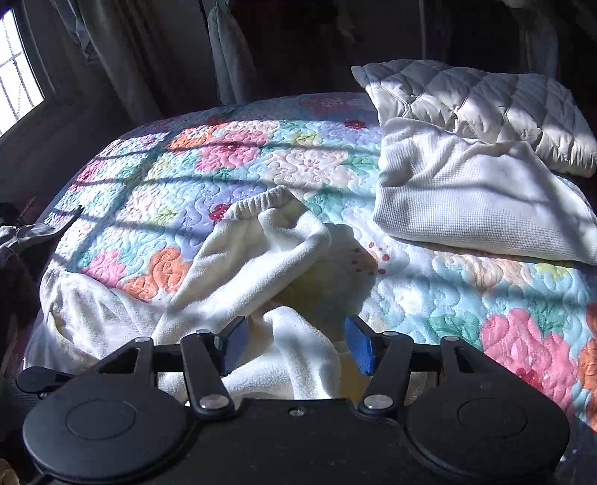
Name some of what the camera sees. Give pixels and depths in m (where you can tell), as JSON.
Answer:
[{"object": "folded white waffle-knit garment", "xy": [466, 202], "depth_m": 0.272}, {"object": "quilt", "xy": [224, 157], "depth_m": 0.502}, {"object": "white quilted jacket", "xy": [485, 108], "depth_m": 0.352}, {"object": "window", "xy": [19, 75]}]

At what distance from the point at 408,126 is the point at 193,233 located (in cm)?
36.3

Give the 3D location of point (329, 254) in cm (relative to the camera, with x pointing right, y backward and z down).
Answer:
(3.9, -32.1, -0.7)

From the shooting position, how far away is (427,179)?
0.324 m

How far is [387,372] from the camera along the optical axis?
0.069 metres

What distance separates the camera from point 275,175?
436mm

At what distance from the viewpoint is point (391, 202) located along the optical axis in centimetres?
29.9

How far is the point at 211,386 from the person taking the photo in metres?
0.062

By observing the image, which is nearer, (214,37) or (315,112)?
(315,112)

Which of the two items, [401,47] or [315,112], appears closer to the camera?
[315,112]

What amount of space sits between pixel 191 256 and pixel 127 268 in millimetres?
118

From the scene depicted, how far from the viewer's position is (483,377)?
5.9cm

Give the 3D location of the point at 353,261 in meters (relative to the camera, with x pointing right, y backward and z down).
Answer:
(0.065, -0.309, 0.002)

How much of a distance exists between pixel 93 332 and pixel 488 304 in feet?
1.500

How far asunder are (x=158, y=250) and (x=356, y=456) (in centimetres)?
39.8

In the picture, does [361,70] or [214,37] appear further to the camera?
[214,37]

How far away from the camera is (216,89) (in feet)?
3.548

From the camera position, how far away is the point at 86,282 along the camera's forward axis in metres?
0.324
